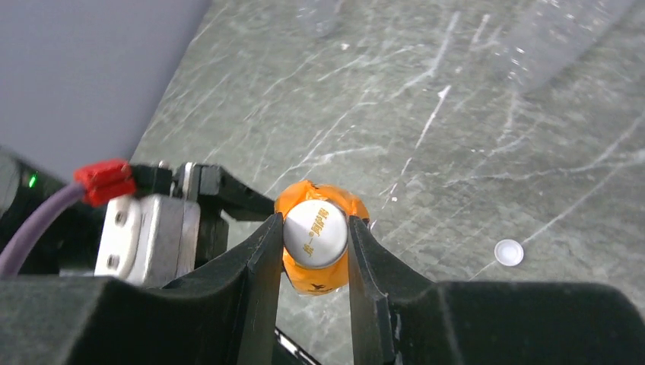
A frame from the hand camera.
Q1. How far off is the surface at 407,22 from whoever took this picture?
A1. 497 mm

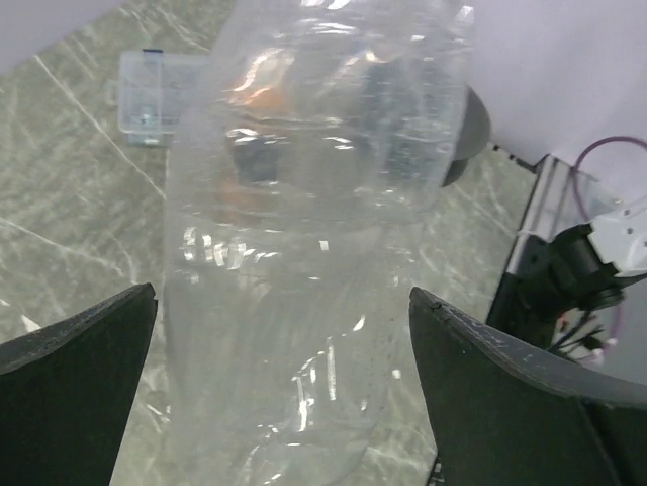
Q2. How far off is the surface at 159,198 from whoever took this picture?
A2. 524 mm

